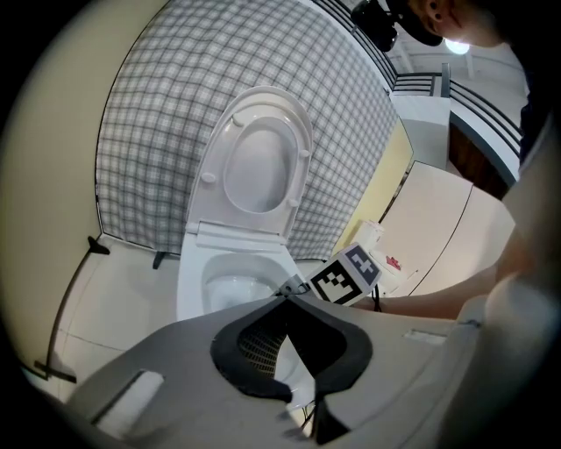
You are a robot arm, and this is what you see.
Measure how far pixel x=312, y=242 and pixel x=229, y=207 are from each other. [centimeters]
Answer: It's about 89.4 cm.
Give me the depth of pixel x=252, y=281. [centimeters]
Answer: 48.7 cm, roughly.
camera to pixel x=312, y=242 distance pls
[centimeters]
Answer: Close to 115.3 cm.
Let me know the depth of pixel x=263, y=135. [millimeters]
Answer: It's 408 mm away.
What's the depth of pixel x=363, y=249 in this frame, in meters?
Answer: Depth: 0.185 m.
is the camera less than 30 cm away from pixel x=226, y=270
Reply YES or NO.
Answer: NO
